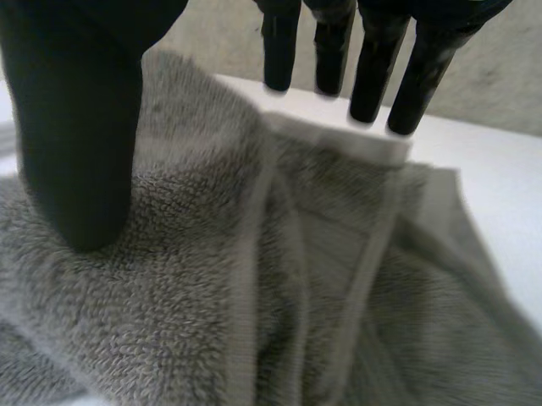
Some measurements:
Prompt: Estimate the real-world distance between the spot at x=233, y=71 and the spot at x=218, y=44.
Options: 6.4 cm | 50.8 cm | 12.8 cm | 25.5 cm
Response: 6.4 cm

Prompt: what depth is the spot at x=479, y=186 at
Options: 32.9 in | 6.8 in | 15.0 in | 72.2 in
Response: 15.0 in

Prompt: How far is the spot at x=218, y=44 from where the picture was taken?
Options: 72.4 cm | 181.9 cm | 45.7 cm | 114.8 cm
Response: 72.4 cm

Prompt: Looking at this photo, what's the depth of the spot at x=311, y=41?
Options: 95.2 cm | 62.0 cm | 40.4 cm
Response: 62.0 cm

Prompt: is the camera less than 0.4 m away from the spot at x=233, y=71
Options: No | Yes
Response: No

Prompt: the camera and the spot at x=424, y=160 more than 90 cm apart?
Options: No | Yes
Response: No

